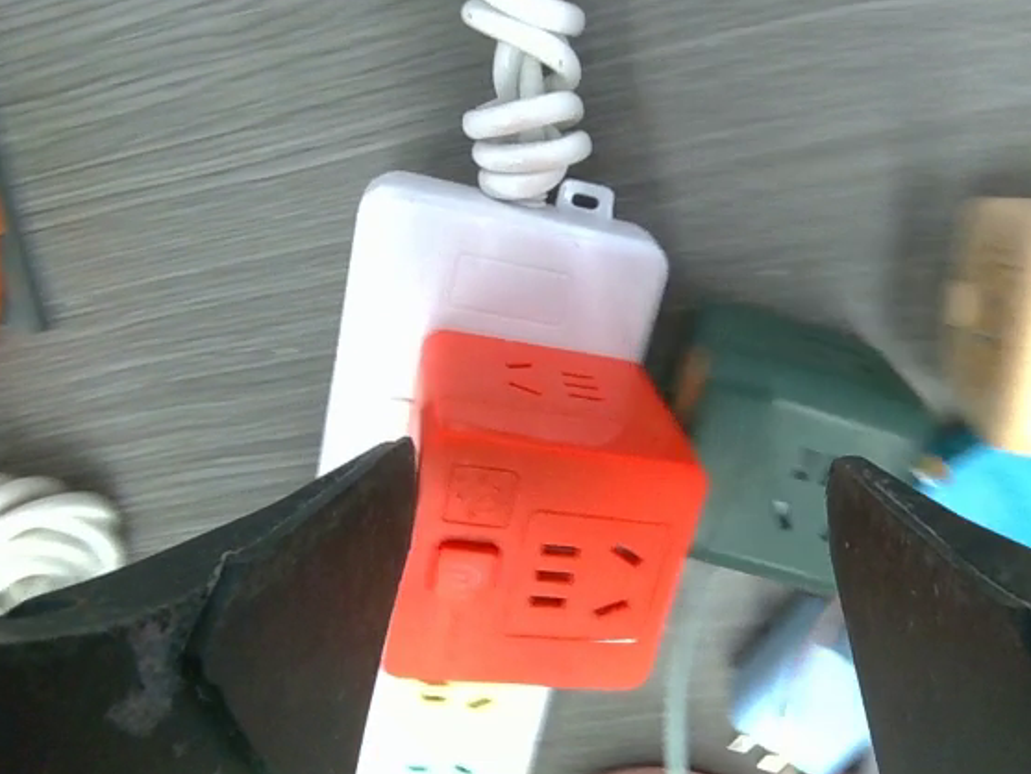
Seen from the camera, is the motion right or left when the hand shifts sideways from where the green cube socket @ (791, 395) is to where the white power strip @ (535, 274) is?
left
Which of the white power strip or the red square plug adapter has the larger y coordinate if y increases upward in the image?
the white power strip
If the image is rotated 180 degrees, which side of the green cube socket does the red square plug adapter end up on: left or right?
right
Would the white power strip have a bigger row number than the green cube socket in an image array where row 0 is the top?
no
